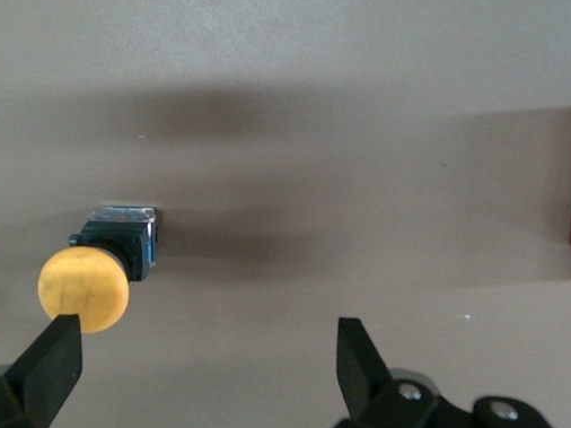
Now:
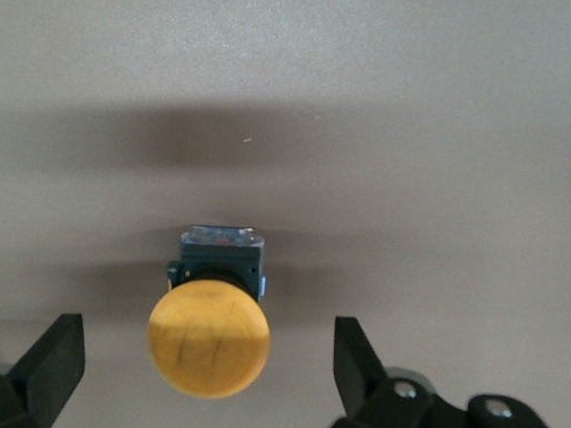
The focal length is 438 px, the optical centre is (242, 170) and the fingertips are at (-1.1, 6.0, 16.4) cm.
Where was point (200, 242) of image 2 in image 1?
[102, 219]
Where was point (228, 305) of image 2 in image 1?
[92, 264]
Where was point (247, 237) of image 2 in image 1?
[143, 215]
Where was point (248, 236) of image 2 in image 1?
[145, 214]
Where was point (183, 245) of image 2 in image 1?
[87, 222]
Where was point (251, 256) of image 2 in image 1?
[137, 230]
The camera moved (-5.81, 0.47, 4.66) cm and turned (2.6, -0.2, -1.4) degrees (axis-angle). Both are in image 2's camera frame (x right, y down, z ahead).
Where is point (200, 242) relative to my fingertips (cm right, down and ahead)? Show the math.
In image 1: (102, 219)
Lens distortion: small
Corrected for the turn = (102, 219) rotated by (-2.6, 0.2, 1.4) degrees = (101, 236)
Parallax in x = 101 - 200 = -99 px
Pixels from centre = 101 - 242 = -141 px
Depth = (focal length · move right - pixels from centre · move ahead) / parallax = (438 · (-5.81) - (-141) · 4.66) / (-99) = (-2544.78 - (-657.06)) / (-99) = -1887.72 / (-99) = 19.1 cm
Right of the camera = (x - centre x) · depth / focal length = (200 - 242) · 19.1 / 438 = -1.8 cm
Down from the camera = (y - centre y) · depth / focal length = (242 - 170) · 19.1 / 438 = 3.1 cm
From the fingertips = (right, down, depth) - fingertips = (-1.8, 3.1, 19.1) - (-1.1, 6.0, 16.4) = (-0.7, -2.9, 2.7) cm
Between the fingers? no
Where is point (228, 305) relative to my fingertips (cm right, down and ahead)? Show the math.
In image 1: (92, 264)
Lens distortion: small
Corrected for the turn = (92, 264) rotated by (-2.6, 0.2, 1.4) degrees = (90, 281)
Parallax in x = 90 - 228 = -138 px
Pixels from centre = 90 - 242 = -152 px
Depth = (focal length · move right - pixels from centre · move ahead) / parallax = (438 · (-5.81) - (-152) · 4.66) / (-138) = (-2544.78 - (-708.32)) / (-138) = -1836.46 / (-138) = 13.3 cm
Right of the camera = (x - centre x) · depth / focal length = (228 - 242) · 13.3 / 438 = -0.4 cm
Down from the camera = (y - centre y) · depth / focal length = (305 - 170) · 13.3 / 438 = 4.1 cm
From the fingertips = (right, down, depth) - fingertips = (-0.4, 4.1, 13.3) - (-1.1, 6.0, 16.4) = (0.7, -1.9, -3.1) cm
Between the fingers? no
